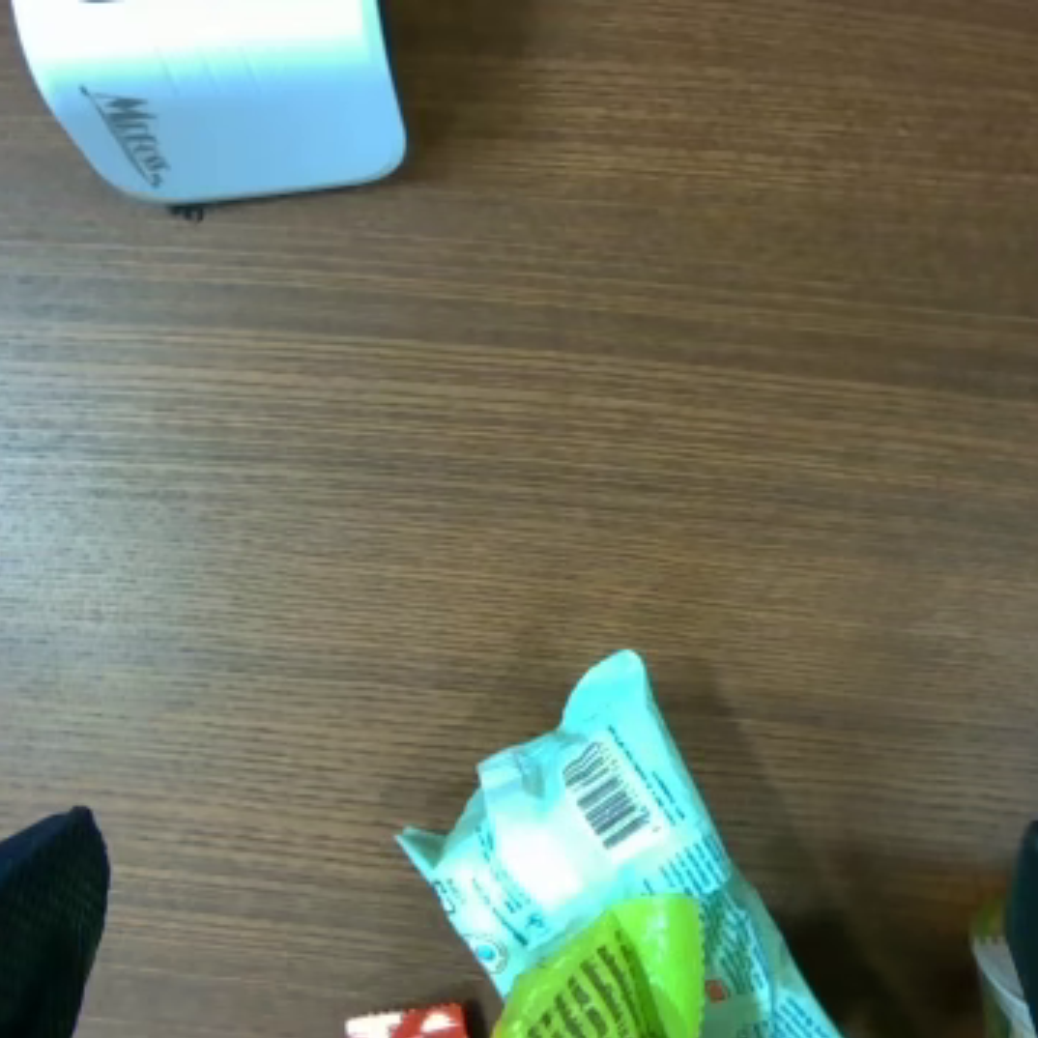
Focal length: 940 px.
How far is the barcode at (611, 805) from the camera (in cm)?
21.8
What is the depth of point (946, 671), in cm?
26.6
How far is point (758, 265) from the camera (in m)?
0.281
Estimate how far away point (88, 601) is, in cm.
27.2
